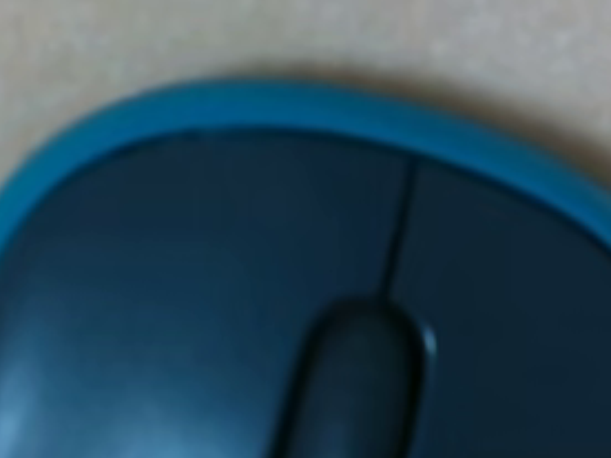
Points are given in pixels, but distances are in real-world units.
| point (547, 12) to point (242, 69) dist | 2 centimeters |
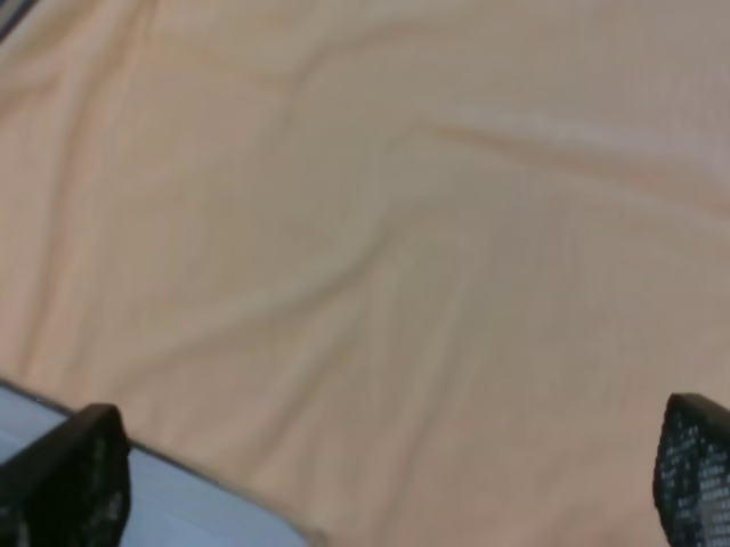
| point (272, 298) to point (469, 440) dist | 13 centimeters |
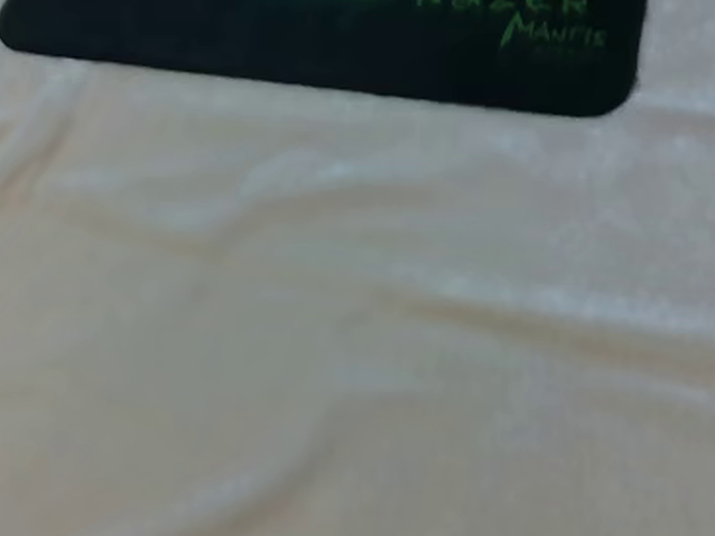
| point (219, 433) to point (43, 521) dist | 6 centimeters |
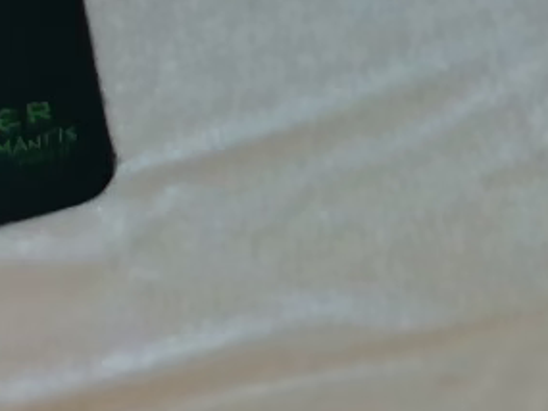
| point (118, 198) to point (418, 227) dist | 13 centimeters |
